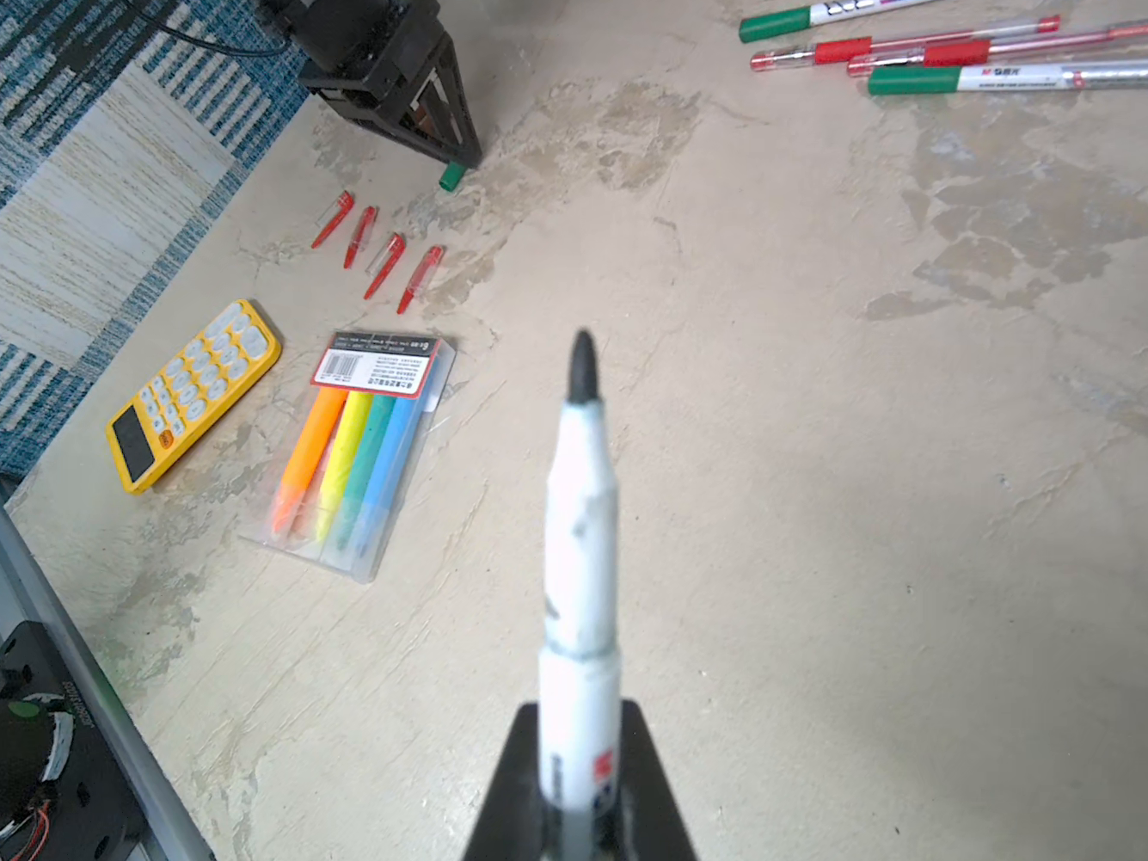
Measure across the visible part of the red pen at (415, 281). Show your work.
Real span ≈ 5.2 cm
Edge pixels: (396, 310), (441, 245)
Span in the image = √((441 − 396)² + (310 − 245)²) = 79 px
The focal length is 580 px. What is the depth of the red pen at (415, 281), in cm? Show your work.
Depth = focal length × real span ÷ span in the image = 580 × 5.2 ÷ 79 = 38.2 cm
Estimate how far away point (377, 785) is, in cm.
27.0
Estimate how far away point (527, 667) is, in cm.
26.6
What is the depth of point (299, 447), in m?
0.358
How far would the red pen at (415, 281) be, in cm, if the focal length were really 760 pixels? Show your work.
Depth = focal length × real span ÷ span in the image = 760 × 5.2 ÷ 79 = 50.0 cm
